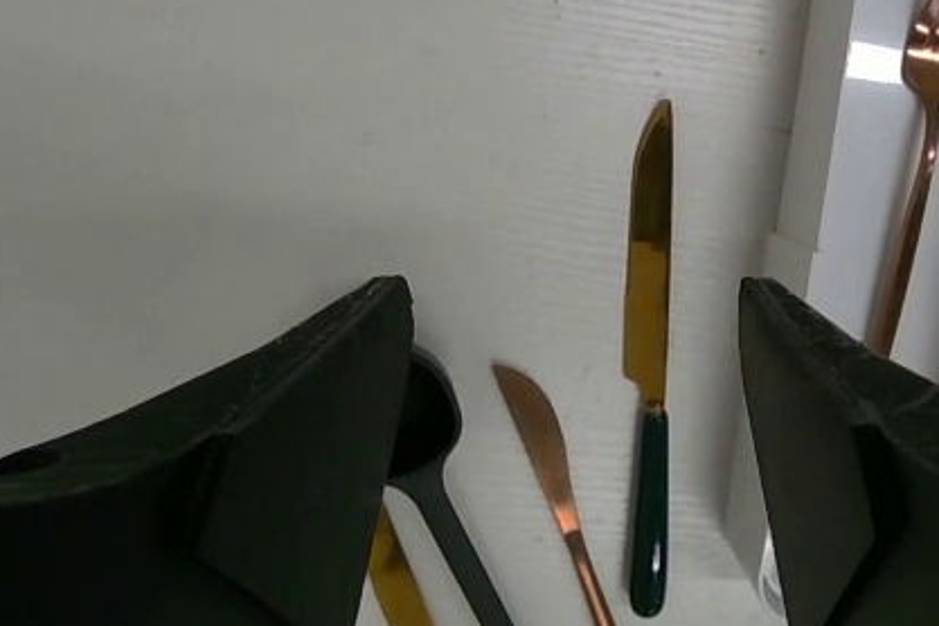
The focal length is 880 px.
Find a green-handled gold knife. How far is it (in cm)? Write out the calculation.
Pixel: (649, 233)
Opposite edges: (643, 615), (650, 118)
Apparent size = sqrt((650 - 643)^2 + (615 - 118)^2) = 497 px
Actual size: about 19.1 cm
Depth = focal length * actual size / apparent size = 880 * 19.1 / 497 = 33.8 cm
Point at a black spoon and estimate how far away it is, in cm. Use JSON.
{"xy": [428, 433], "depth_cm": 30.3}
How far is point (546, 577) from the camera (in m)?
0.338
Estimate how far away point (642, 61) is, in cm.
31.8
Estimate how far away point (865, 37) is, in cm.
32.7
